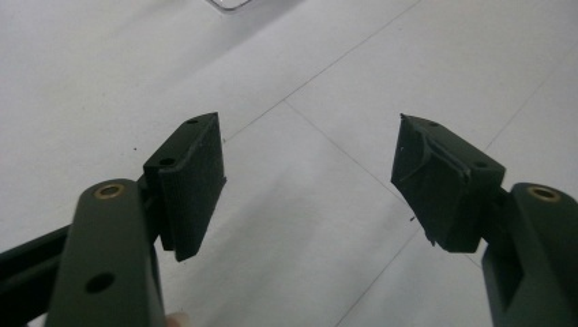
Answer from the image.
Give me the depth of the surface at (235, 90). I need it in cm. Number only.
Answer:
16.4
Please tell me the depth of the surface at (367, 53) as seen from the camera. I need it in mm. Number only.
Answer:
178
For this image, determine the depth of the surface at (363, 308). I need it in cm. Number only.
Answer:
11.3
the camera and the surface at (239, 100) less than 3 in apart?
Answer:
no
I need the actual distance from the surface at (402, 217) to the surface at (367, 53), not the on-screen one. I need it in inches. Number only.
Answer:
4.0
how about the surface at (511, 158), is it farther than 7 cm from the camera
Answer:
yes
